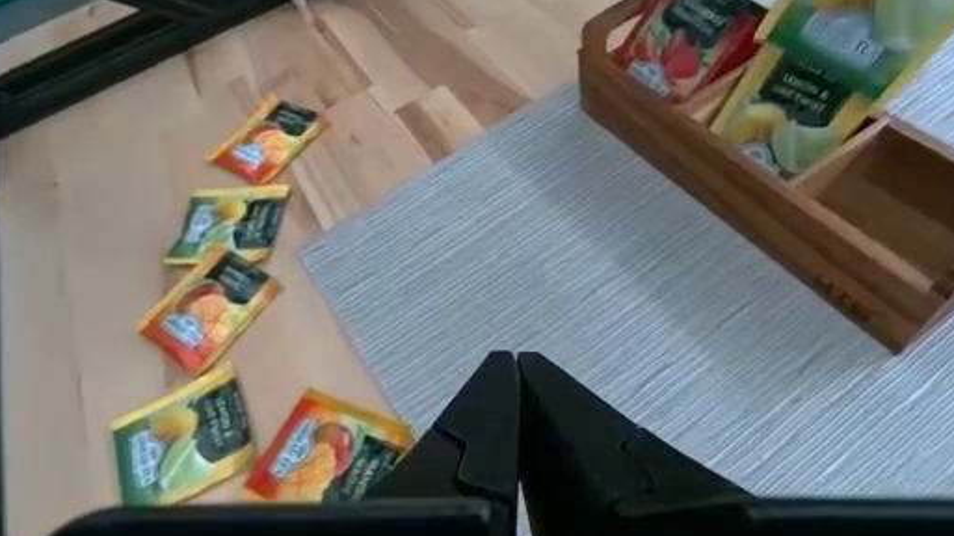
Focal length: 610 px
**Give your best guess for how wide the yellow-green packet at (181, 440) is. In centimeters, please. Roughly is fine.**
8 cm

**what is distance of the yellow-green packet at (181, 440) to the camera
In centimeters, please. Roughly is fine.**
33 cm

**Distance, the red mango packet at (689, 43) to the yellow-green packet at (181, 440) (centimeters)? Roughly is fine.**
37 cm

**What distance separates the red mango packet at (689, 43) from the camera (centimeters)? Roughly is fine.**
35 cm

